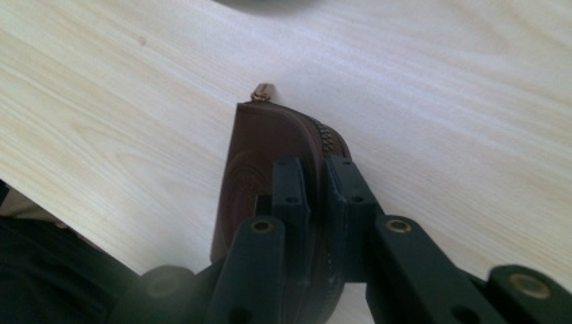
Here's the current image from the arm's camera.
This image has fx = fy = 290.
1. How far is pixel (51, 87) from where the picture was taken?
(A) 8 in (B) 18 in
(A) 8 in
2. What's the distance to pixel (552, 134) from the camera position?
(A) 9 in (B) 6 in (C) 13 in (D) 19 in
(B) 6 in
3. Now determine: pixel (235, 76) or pixel (373, 292), which is farther from the camera?
(A) pixel (235, 76) (B) pixel (373, 292)
(A) pixel (235, 76)
4. Depth estimate for pixel (18, 155), please.
(A) 14 in (B) 9 in
(B) 9 in
5. Which is nearer in depth, pixel (162, 41) or pixel (404, 85)?
(A) pixel (404, 85) (B) pixel (162, 41)
(A) pixel (404, 85)
6. If I drew a straight line from pixel (404, 85) to pixel (162, 41), how long would it be?
(A) 2 in (B) 3 in (C) 6 in
(C) 6 in
7. What is the Euclidean distance between pixel (552, 134) and pixel (18, 155)?
(A) 30 in (B) 14 in (C) 7 in
(B) 14 in
